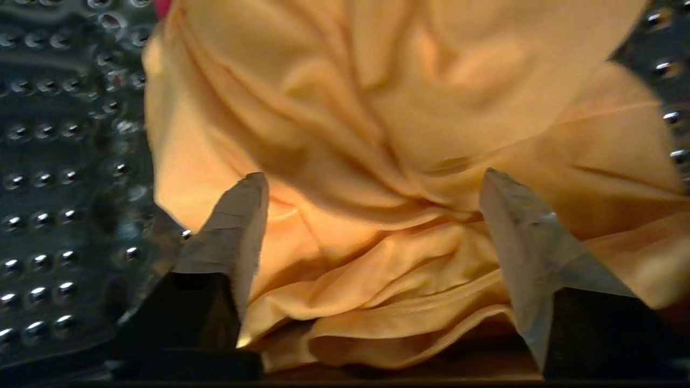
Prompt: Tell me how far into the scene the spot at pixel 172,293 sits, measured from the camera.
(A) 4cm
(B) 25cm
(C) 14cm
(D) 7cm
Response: D

